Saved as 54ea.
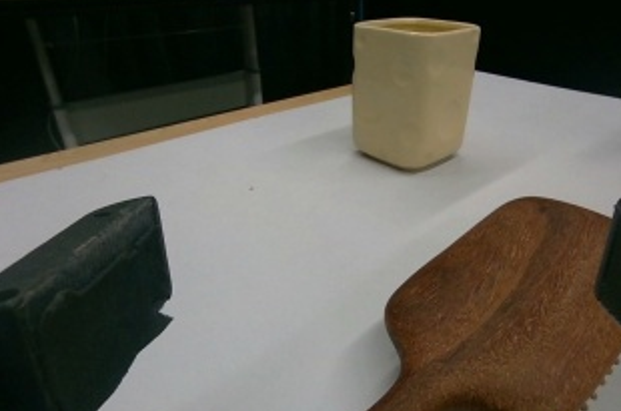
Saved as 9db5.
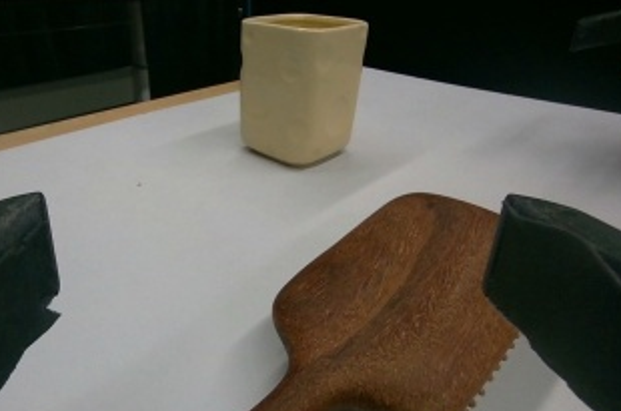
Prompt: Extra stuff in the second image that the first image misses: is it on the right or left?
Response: right

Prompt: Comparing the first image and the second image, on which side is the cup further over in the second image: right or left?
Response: left

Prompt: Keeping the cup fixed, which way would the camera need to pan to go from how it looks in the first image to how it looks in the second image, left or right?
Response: right

